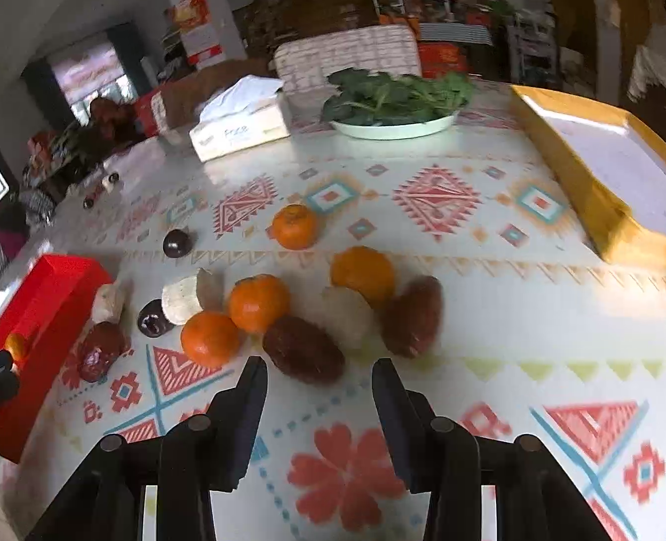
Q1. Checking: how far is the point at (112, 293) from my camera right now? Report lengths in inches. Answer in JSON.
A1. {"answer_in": 8.1}

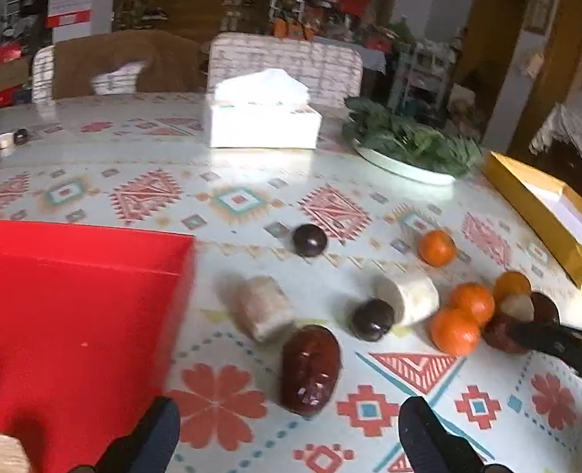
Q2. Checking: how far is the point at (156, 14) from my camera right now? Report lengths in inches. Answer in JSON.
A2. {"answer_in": 117.7}

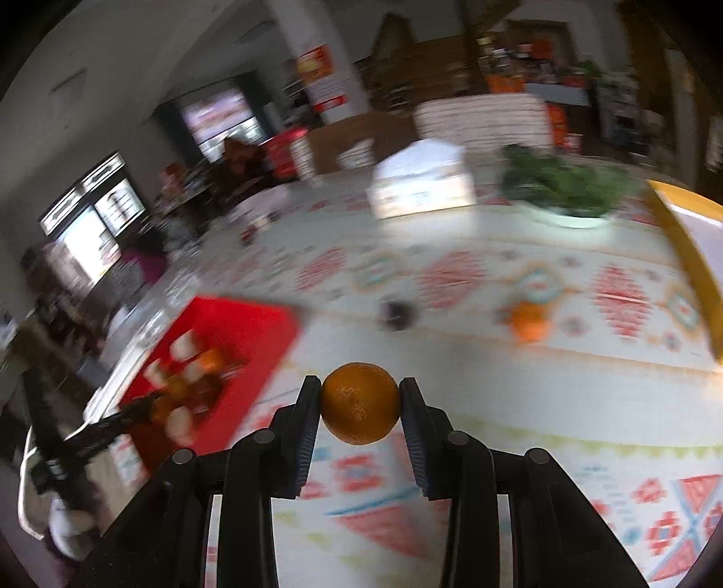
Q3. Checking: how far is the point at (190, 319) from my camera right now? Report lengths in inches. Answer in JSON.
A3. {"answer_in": 15.5}

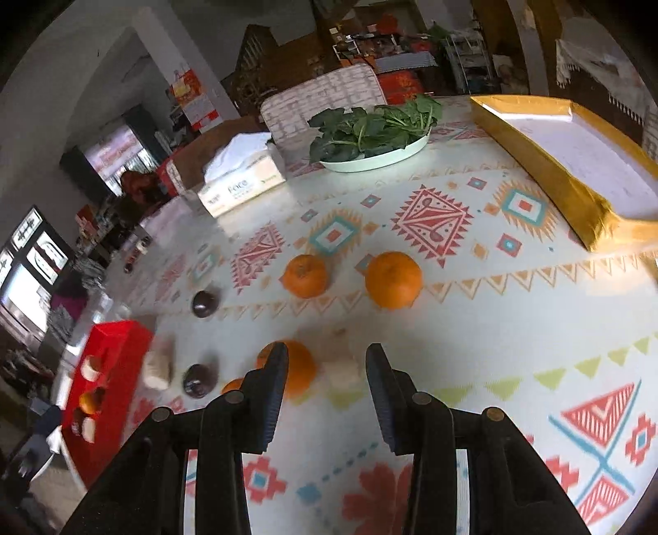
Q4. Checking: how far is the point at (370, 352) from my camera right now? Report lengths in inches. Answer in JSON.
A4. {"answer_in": 4.2}

